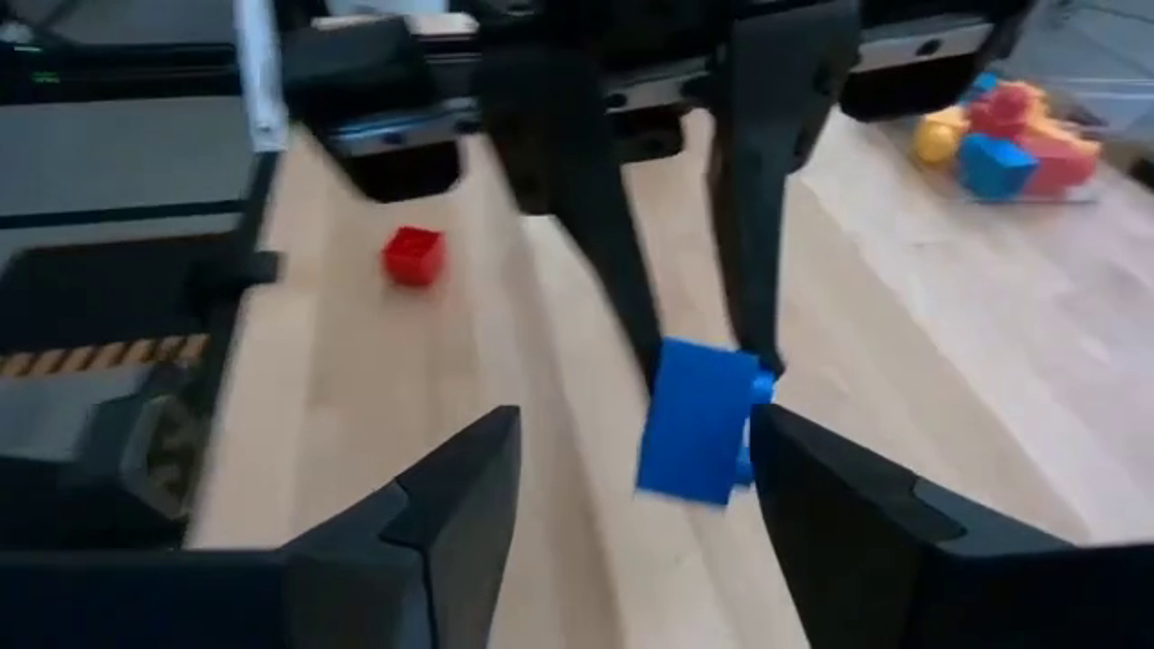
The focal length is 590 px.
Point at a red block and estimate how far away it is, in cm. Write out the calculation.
Position in the image: (415, 249)
Edges: (383, 250), (445, 263)
Span in pixels = √((445 − 383)² + (263 − 250)²) = 63 px
Real span ≈ 3.9 cm
Distance = focal length × real span / span in pixels = 590 × 3.9 / 63 = 36.5 cm
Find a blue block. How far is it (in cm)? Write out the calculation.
Position in the image: (996, 164)
Edges: (960, 149), (1023, 187)
Span in pixels = √((1023 − 960)² + (187 − 149)²) = 74 px
Real span ≈ 5.7 cm
Distance = focal length × real span / span in pixels = 590 × 5.7 / 74 = 45.4 cm
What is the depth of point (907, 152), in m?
0.529
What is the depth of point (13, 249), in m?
1.525
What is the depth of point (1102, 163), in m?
0.528
